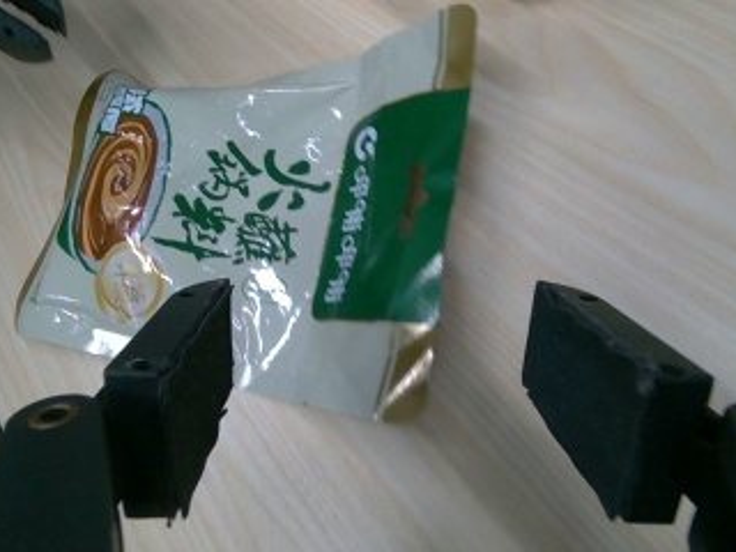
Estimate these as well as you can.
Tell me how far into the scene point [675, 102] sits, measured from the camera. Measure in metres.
0.163 m
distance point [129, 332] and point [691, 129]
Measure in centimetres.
19.9 cm
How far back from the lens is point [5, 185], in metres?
0.229 m
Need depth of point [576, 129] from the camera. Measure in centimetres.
16.8 cm
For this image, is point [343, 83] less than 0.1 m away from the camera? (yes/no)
No
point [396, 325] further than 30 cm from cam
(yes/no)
No
